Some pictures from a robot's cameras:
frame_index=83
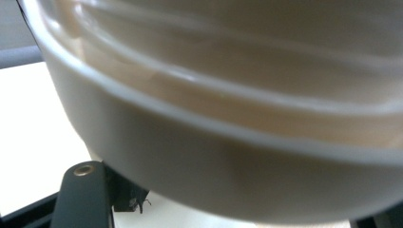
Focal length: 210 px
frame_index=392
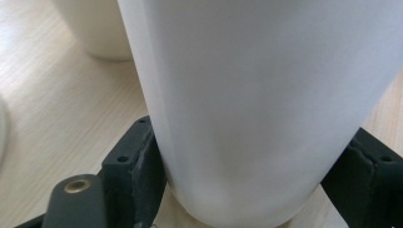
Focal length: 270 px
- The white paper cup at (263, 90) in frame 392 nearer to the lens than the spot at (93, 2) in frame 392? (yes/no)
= yes
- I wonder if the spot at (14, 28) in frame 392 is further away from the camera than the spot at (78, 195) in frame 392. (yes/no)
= yes
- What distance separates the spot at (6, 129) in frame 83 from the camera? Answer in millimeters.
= 251
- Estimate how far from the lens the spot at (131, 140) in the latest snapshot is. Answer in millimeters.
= 80
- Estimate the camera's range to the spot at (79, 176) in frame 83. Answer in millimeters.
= 58
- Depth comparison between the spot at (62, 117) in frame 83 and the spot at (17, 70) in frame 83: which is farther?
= spot at (17, 70) in frame 83
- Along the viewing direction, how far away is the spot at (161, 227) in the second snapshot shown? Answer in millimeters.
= 105
